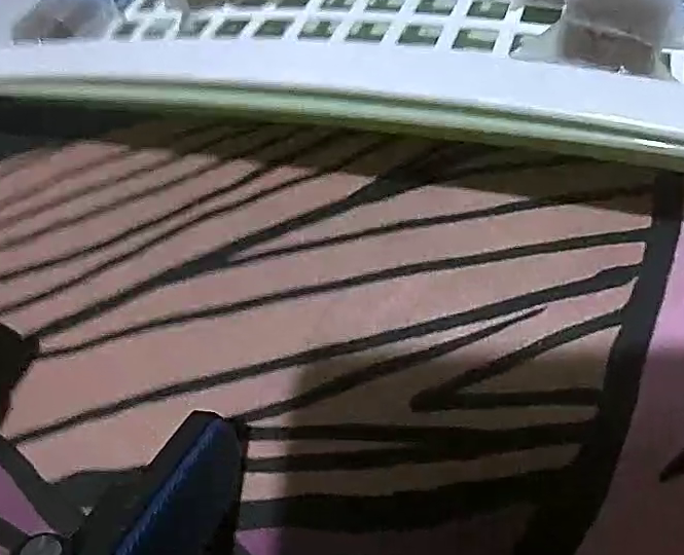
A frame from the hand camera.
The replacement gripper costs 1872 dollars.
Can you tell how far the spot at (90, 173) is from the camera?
7.2 in.
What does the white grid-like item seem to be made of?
It seems to be made of plastic.
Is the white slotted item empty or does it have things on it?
It has some brownish lumps on it.
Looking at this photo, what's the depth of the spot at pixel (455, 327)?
5.0 in.
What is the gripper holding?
Nothing that can be seen
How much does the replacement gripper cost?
1872 dollars
